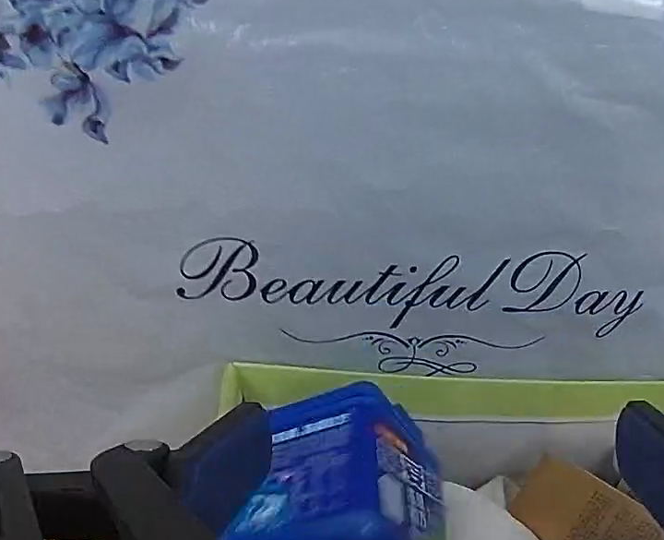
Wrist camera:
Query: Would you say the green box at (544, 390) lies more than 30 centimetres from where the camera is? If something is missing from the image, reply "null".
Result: No
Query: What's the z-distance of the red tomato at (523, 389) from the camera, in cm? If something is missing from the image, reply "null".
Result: null
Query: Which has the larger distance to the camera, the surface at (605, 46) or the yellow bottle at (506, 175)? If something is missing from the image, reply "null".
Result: null
